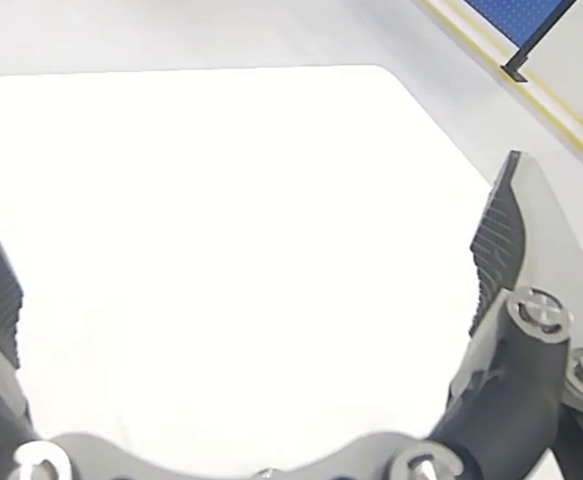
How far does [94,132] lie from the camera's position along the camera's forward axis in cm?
40.2

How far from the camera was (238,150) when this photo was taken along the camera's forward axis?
47.7 cm

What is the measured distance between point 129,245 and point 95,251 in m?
0.024

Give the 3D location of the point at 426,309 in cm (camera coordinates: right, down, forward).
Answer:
(11.4, 5.7, 48.5)

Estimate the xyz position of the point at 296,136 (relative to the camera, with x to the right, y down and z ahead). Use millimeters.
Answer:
(5, -101, 528)

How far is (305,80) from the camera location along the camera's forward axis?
599 millimetres

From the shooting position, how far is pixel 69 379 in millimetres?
305

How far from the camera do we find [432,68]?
2.526 m

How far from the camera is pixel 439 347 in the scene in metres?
0.466

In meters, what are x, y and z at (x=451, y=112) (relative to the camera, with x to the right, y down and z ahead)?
(0.696, -0.550, 2.325)

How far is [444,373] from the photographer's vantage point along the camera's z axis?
0.454 meters

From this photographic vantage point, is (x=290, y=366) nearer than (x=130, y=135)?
Yes

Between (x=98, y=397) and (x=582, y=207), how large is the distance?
2408 mm

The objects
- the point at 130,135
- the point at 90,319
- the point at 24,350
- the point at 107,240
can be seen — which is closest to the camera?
the point at 24,350

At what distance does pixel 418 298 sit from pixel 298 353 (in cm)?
14.5

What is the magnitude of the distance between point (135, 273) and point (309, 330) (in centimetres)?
13.2

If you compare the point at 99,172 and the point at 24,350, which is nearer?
the point at 24,350

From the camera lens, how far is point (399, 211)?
54.6cm

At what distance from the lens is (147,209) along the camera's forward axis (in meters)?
0.392

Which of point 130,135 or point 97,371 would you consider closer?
point 97,371

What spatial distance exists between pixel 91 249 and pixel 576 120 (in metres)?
3.022

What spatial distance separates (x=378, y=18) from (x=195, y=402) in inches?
102.69

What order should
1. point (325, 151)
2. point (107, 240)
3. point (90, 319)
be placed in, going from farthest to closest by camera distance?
point (325, 151) → point (107, 240) → point (90, 319)
